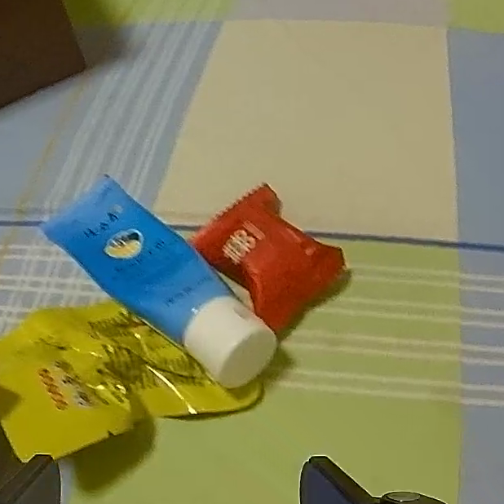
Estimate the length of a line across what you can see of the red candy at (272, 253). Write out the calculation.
Physical size: about 5.6 cm
Edge pixels: (229, 207), (314, 299)
Apparent size = sqrt((314 - 229)^2 + (299 - 207)^2) = 125 px
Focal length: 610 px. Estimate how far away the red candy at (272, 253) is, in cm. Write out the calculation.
Distance = focal length * physical size / apparent size = 610 * 5.6 / 125 = 27.3 cm
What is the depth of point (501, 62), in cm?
30.6
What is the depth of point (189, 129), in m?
0.322
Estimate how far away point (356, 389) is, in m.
0.233
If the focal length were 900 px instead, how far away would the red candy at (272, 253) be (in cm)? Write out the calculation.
Distance = focal length * physical size / apparent size = 900 * 5.6 / 125 = 40.3 cm
